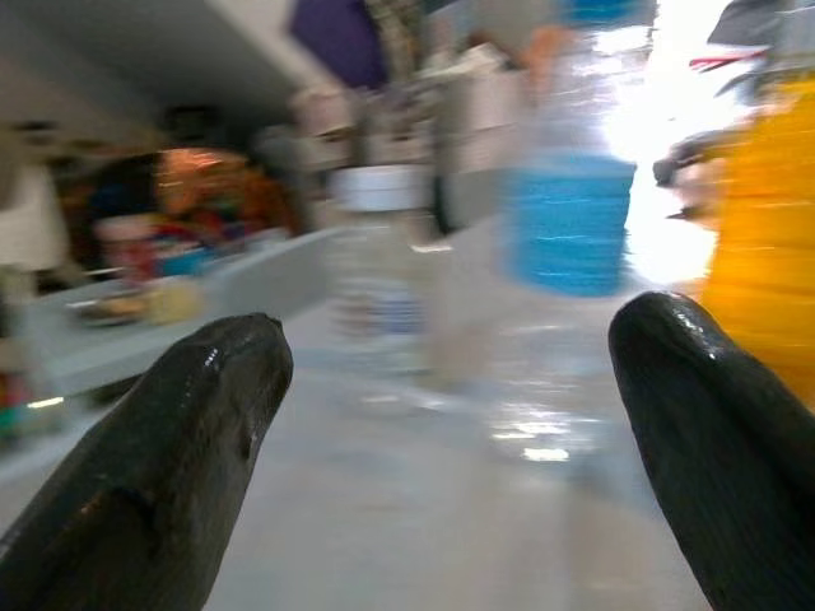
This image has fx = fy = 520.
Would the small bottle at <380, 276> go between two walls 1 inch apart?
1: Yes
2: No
2
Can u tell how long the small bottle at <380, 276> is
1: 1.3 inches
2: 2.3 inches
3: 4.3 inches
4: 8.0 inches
3
